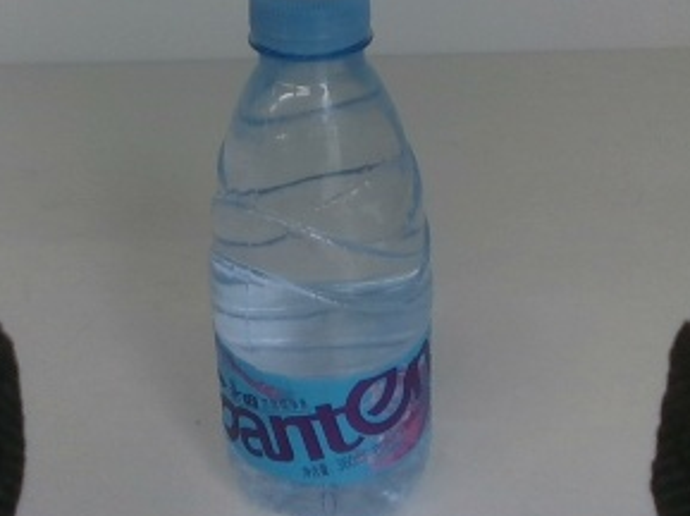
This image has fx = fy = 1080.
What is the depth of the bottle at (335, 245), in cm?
29.1
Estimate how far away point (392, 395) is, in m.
0.295
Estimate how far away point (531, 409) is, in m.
0.361
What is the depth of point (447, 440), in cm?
34.9
